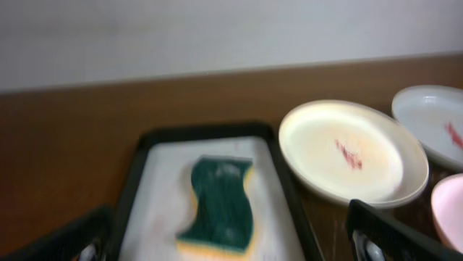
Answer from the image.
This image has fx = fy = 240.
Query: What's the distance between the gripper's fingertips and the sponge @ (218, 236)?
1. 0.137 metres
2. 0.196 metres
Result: 1
